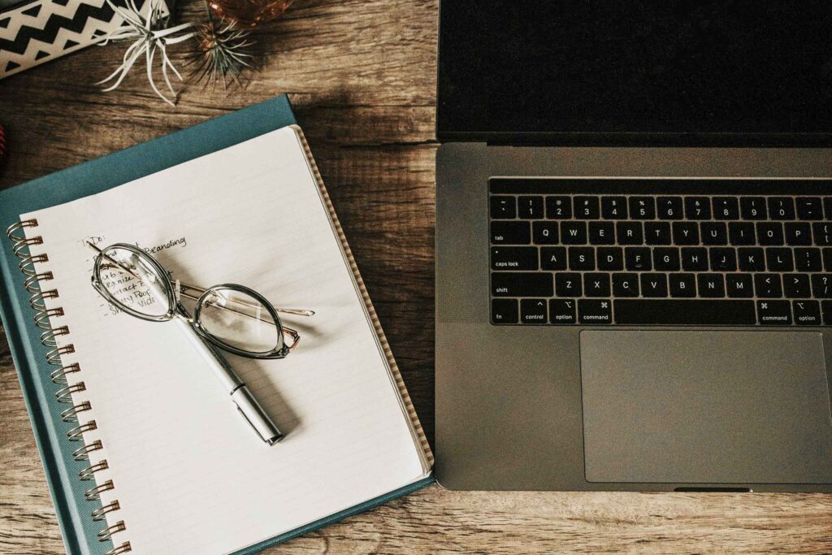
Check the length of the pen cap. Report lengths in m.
around 0.042 metres
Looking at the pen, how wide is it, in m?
around 0.011 metres
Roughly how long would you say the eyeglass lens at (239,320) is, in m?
around 0.061 metres
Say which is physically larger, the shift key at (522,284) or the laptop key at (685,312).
the laptop key
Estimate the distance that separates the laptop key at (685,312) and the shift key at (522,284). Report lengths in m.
around 0.110 metres
